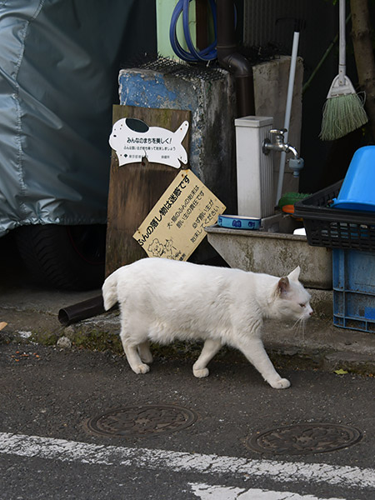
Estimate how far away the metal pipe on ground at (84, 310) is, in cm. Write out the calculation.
Edges: (58, 319), (103, 303)
Actual span ≈ 30.0 cm
Span in pixels = √((103 − 58)² + (319 − 303)²) = 48 px
Focal length ≈ 890 px
Distance from the camera = focal length × actual span ÷ span in pixels = 890 × 30.0 ÷ 48 = 556.2 cm
